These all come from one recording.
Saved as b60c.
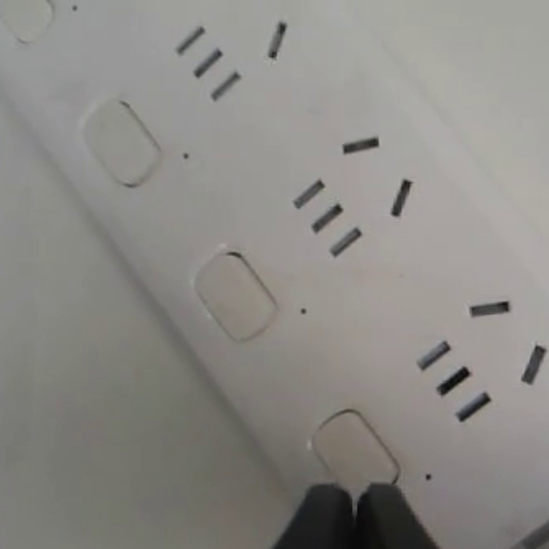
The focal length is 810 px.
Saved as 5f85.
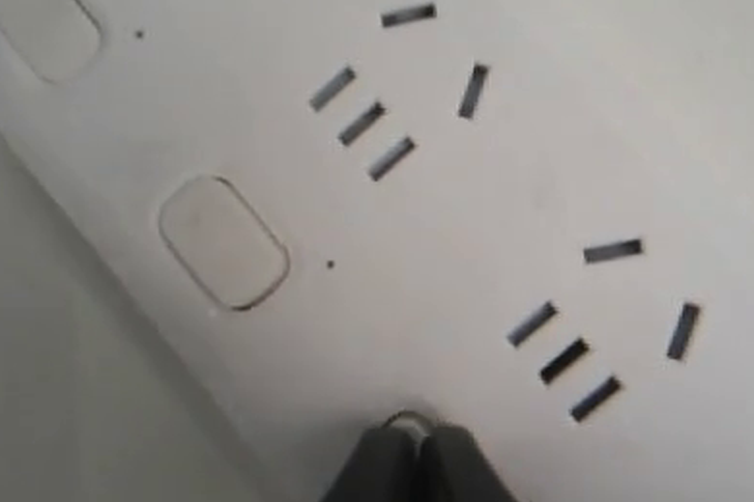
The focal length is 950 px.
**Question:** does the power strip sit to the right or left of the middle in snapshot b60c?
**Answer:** right

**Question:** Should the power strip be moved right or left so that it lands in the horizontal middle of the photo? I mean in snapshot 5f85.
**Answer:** right

